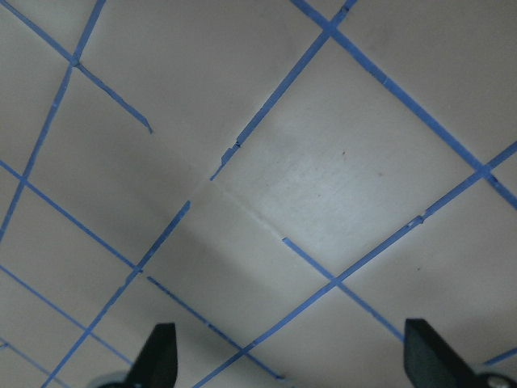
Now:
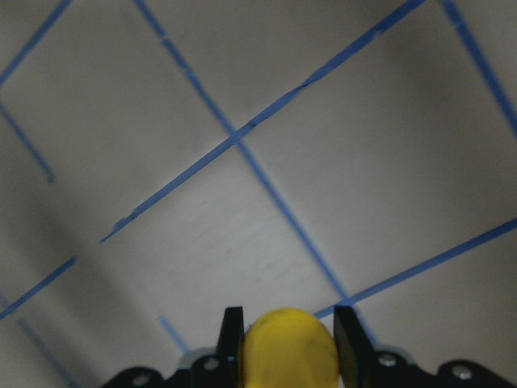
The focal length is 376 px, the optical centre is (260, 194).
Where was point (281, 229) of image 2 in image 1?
[393, 114]
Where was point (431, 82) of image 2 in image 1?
out of view
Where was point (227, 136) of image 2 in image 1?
[321, 29]
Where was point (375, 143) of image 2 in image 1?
out of view
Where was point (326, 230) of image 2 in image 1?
[443, 101]
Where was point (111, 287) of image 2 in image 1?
[229, 221]
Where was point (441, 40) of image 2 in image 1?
out of view
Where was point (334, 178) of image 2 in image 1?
[443, 40]
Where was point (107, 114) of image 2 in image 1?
[195, 45]
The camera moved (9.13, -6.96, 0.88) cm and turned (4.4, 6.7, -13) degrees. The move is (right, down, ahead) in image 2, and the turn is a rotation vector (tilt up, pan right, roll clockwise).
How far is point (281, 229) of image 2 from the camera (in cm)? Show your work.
Same point in image 1: (393, 114)
Lens distortion: small
With the camera's turn undone = (393, 114) rotated by (-4.4, -6.7, 13) degrees = (355, 171)
Shift in x = 355 - 281 = 74 px
Pixels from centre = 355 - 260 = 95 px
Depth = (focal length * move right - pixels from centre * move ahead) / shift = (376 * 9.13 - 95 * 0.88) / 74 = (3432.88 - 83.6) / 74 = 3349.28 / 74 = 45.3 cm
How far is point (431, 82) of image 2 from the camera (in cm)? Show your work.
Same point in image 1: out of view, so can't triangulate
Depth by eye ~ 36.1 cm
